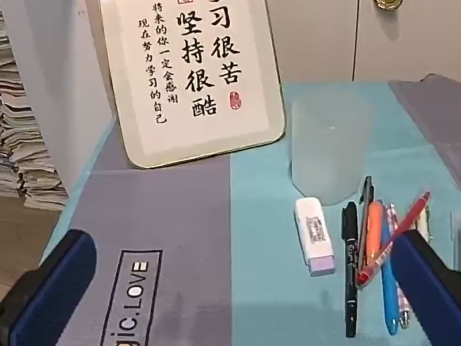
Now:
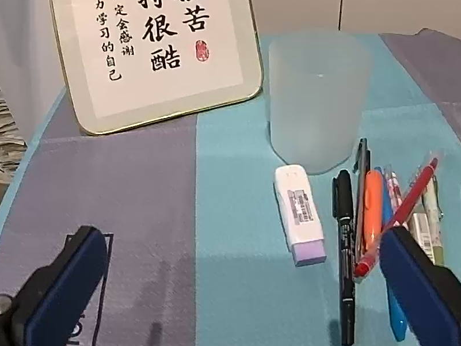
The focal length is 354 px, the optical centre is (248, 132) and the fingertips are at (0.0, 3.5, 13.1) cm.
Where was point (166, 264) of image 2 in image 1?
[205, 273]
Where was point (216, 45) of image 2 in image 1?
[246, 96]
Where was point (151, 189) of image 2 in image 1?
[192, 214]
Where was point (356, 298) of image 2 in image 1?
[358, 300]
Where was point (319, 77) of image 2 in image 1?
[332, 130]
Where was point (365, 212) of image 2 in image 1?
[367, 235]
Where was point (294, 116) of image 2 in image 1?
[312, 156]
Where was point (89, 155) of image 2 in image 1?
[137, 185]
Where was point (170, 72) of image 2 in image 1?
[208, 118]
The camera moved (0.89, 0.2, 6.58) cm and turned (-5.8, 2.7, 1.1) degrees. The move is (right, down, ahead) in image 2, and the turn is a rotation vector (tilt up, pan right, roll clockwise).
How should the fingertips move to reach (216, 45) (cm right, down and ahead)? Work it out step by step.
Match in image 1: (246, 96)
Lens distortion: too large to triangulate
Depth ≈ 33.7 cm
Right of the camera ≈ -3.1 cm
Down from the camera ≈ -8.5 cm
From the fingertips = (right, down, depth) - fingertips = (-3.1, -8.5, 33.7) - (0.0, 3.5, 13.1) = (-3.1, -12.0, 20.6) cm
Between the fingers? no
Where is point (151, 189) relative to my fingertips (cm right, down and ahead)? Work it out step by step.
Match in image 1: (192, 214)
Lens distortion: too large to triangulate
Depth ≈ 27.6 cm
Right of the camera ≈ -7.8 cm
Down from the camera ≈ 4.6 cm
From the fingertips = (right, down, depth) - fingertips = (-7.8, 4.6, 27.6) - (0.0, 3.5, 13.1) = (-7.8, 1.1, 14.5) cm
Between the fingers? no
